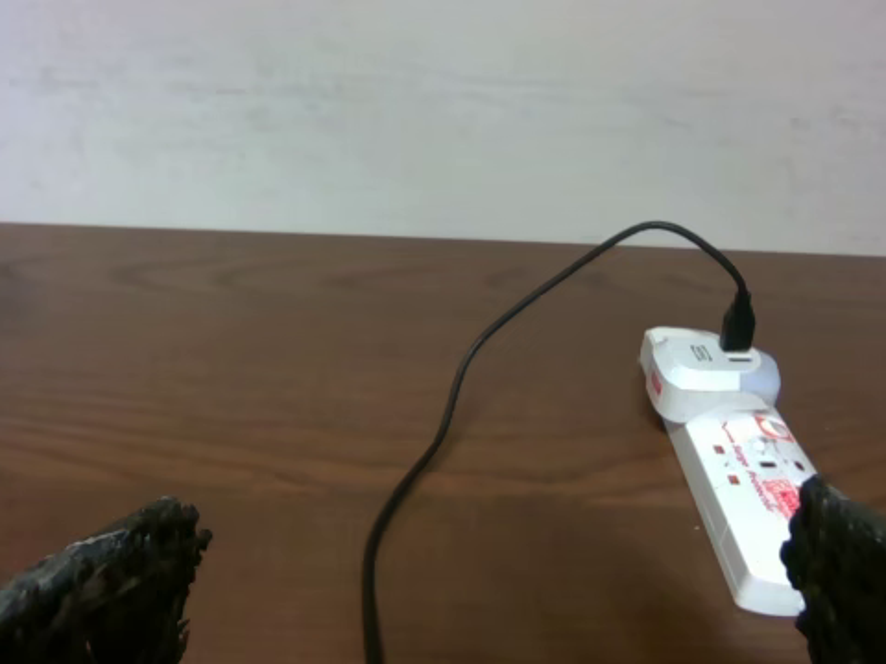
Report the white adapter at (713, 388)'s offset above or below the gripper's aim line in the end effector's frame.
It's 3.7 inches down in the gripper's frame.
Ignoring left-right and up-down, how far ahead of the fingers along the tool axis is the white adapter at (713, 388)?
Approximately 8.5 inches.
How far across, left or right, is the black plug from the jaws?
That's 5.7 inches right.
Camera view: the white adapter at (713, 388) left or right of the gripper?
The white adapter at (713, 388)? right.
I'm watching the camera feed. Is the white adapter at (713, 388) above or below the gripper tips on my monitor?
The white adapter at (713, 388) appears above the gripper tips in the image.
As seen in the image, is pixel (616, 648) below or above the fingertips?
Pixel (616, 648) appears below the fingertips in the image.
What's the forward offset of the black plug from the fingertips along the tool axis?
9.2 inches from the fingertips.
